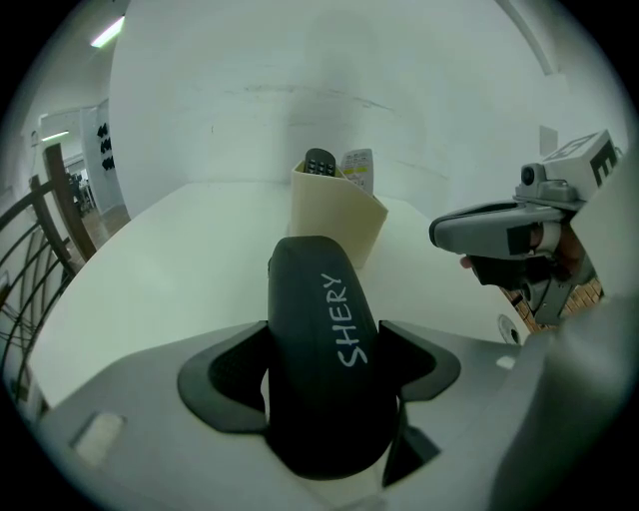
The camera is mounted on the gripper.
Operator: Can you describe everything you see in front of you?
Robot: My gripper is holding a black object with white handwriting on it, above a pale table against a scuffed white wall. A cream holder with two remote controls stands on the table, and another gripper is held by someone on the right. On the left there is a railing and a view into another room.
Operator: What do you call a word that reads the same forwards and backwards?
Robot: A palindrome
Operator: How far is the spot at pixel (x=282, y=151) from where the picture was taken? Tell me briefly.
Robot: Depth: 0.384 m.
Operator: Please report the distance between the lens and the spot at pixel (x=366, y=125). Tell me briefly.
Robot: Maybe 0.355 m.
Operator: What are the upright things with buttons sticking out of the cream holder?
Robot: Remote controls
Operator: Quick one: depth of the spot at pixel (x=319, y=226)? Tell me briefly.
Robot: 0.152 m.
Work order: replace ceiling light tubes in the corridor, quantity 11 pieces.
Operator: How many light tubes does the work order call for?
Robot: 11 pieces
Operator: I'd like the distance from the camera to the beige box at pixel (x=335, y=214). Tell me briefly.
Robot: Its depth is about 0.145 m.
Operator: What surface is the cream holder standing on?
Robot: A white table
